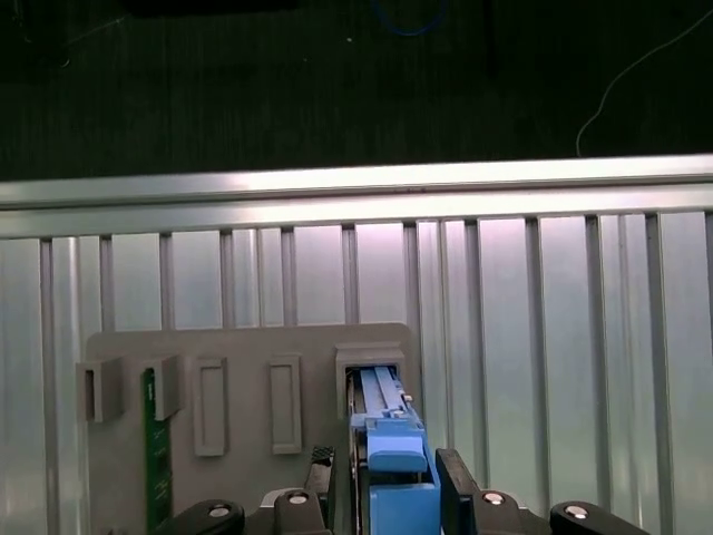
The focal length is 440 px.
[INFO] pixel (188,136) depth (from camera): 42.9 inches
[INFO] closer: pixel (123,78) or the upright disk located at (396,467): the upright disk located at (396,467)
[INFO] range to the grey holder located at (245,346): 10.8 inches
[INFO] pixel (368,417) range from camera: 6.0 inches
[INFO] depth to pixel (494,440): 11.2 inches
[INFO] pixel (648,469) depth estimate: 11.2 inches
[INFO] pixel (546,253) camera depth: 11.3 inches
